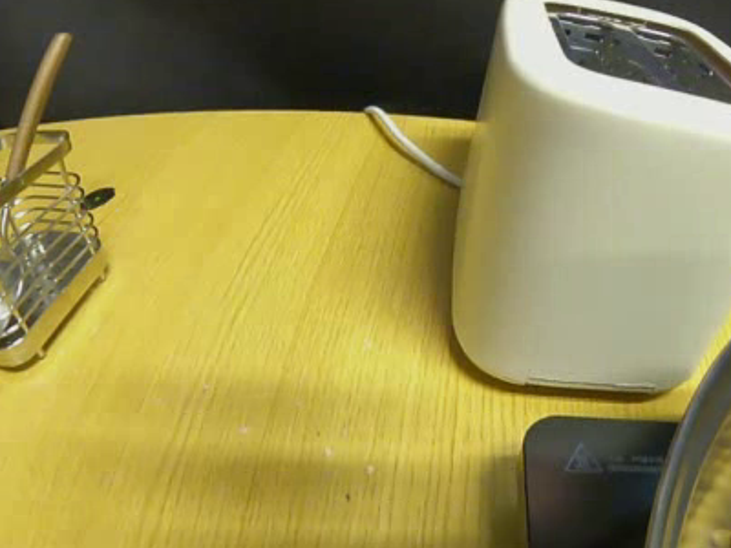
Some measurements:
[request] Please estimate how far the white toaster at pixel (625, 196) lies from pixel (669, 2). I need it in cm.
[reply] 46.7 cm or so.
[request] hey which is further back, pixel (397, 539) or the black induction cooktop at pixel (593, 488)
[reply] Pixel (397, 539) sits farther back.
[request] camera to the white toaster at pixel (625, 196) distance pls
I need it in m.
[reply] Its depth is about 0.185 m.
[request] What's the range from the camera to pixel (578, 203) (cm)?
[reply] Estimated at 19.2 cm.
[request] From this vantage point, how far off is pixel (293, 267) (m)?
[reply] Close to 0.347 m.
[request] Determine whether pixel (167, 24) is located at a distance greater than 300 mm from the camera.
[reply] yes
